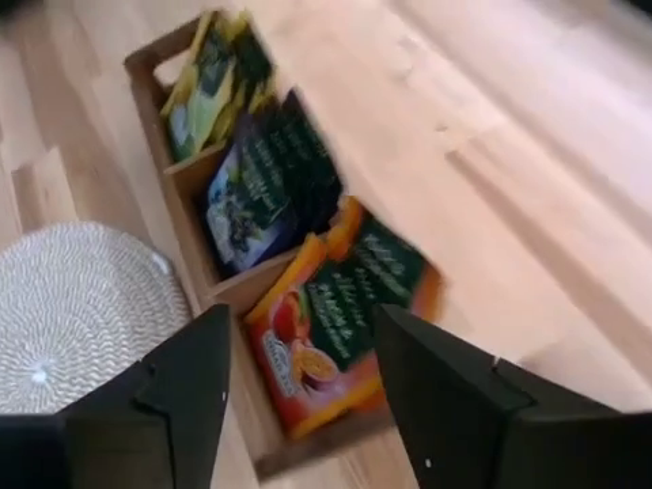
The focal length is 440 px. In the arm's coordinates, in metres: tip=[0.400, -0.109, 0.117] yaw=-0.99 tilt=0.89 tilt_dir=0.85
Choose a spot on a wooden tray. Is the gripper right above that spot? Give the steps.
Wooden tray: pixel (277, 454)
Going straight down, the gripper lands at: (351, 376)
Error right in the image ≈ -0.026 m
Error up in the image ≈ -0.027 m
Image right, in the arm's axes = (cos(yaw), sin(yaw)) = (cos(-0.99), sin(-0.99)) = (0.549, -0.836)
Image up, in the arm's axes = (-sin(yaw), cos(yaw)) = (0.836, 0.549)
Move = error right × image right + error up × image up = -0.026 × (0.549, -0.836) + (-0.027) × (0.836, 0.549) = (-0.037, 0.007) m
New position = tip + move = (0.400, -0.109) + (-0.037, 0.007) = (0.363, -0.102) m
Distance to move = √((-0.037)² + 0.007²) = 0.038 m
Lined up (within 0.02 m)? 0.038 ≥ 0.02, so no
